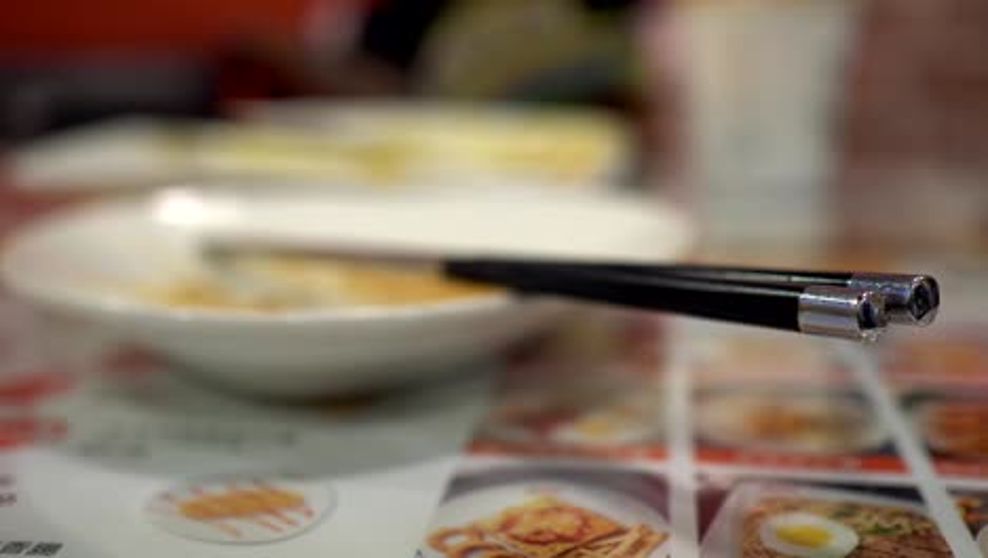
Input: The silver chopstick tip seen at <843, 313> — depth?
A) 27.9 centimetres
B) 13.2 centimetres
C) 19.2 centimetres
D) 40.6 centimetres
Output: A
